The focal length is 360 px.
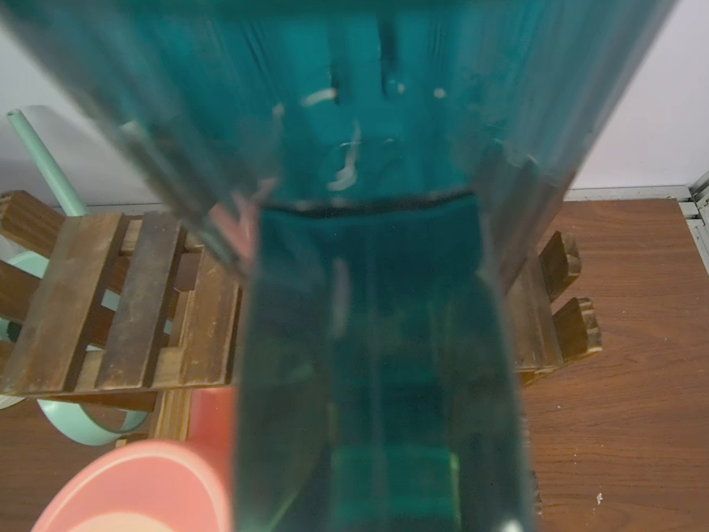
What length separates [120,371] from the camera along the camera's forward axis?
0.198m

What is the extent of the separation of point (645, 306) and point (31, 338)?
0.592 meters

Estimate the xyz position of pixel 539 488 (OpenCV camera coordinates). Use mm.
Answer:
(201, 225, 371)

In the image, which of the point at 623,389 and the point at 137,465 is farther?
the point at 623,389

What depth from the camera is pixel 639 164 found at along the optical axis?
0.461 m

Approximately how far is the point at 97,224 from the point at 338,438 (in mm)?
243

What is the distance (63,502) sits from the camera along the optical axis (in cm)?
18.0

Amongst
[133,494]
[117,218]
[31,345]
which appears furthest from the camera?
[117,218]

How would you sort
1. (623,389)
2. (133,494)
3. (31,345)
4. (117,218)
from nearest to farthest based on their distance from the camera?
1. (133,494)
2. (31,345)
3. (117,218)
4. (623,389)

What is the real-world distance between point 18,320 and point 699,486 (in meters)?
0.599

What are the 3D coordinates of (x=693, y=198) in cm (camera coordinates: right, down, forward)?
(51.7, -9.7, 48.7)

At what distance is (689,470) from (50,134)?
2.633 feet

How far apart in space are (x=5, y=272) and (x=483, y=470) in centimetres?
25.8

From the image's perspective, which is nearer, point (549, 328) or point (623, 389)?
point (549, 328)

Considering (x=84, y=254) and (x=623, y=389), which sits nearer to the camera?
(x=84, y=254)

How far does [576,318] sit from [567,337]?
1.2 centimetres

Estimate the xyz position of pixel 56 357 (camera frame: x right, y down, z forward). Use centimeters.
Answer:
(-15.3, 4.4, 20.4)

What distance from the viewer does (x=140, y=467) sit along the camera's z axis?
0.179 metres

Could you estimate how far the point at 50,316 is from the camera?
0.702 feet

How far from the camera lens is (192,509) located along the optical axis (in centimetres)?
16.9

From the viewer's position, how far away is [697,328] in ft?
1.338

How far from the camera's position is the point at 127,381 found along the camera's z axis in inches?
7.67

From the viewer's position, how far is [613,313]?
0.431 metres
